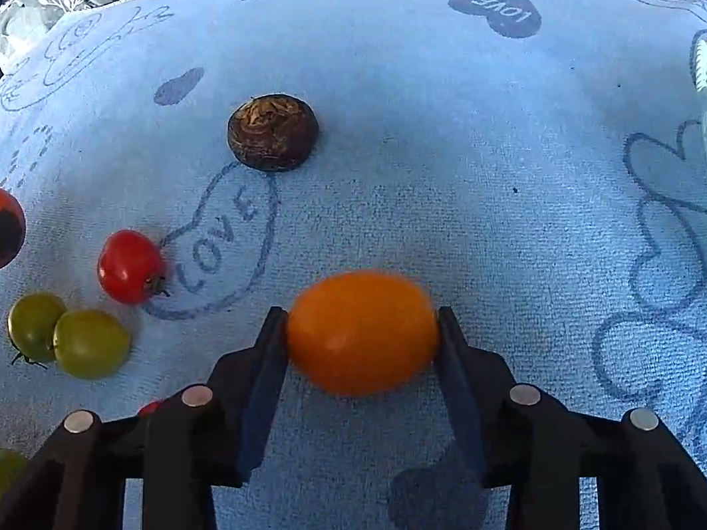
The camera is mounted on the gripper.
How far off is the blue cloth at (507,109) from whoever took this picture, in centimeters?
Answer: I'd say 18.4 cm.
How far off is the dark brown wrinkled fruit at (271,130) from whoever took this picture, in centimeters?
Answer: I'd say 16.8 cm.
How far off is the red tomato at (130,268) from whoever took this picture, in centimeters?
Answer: I'd say 13.5 cm.
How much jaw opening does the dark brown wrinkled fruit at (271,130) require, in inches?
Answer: Approximately 1.6 in.
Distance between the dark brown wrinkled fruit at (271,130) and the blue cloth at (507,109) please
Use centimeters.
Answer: It comes to 11.1 cm.
